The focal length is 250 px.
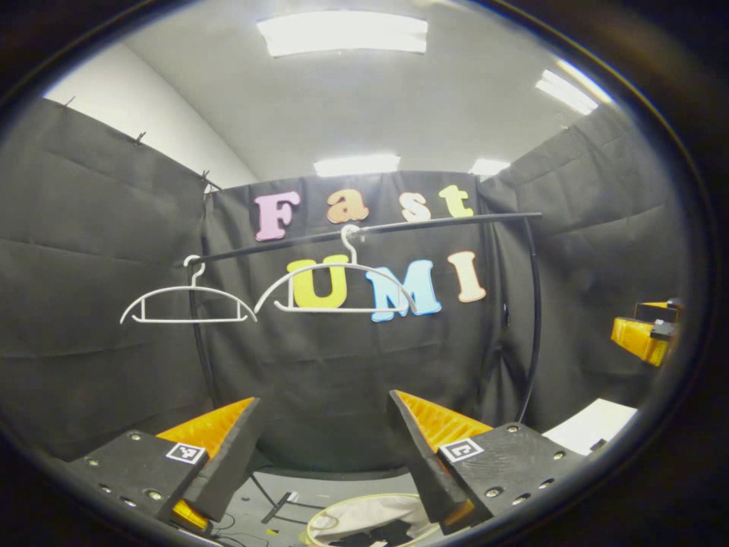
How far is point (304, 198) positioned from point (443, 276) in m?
0.974

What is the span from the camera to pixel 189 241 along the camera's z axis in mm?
1106

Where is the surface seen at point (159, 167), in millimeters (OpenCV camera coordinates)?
(-1105, -702, 864)

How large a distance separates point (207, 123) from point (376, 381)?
3036mm

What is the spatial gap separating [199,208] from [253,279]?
2.254ft

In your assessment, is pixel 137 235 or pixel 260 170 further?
pixel 260 170

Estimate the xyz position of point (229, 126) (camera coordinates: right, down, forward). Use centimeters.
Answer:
(-138.8, -189.0, 191.2)

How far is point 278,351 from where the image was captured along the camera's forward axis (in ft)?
3.534

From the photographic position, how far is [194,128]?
57.36 inches

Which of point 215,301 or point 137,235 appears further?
point 215,301

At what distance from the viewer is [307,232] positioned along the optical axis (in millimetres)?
1353

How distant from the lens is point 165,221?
0.923 meters

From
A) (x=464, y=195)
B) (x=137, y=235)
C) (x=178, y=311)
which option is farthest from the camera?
(x=464, y=195)

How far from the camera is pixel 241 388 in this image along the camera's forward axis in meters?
0.990

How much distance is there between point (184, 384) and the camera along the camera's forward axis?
788 mm

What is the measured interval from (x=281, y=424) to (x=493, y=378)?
45.80 inches

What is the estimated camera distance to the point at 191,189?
1.171m
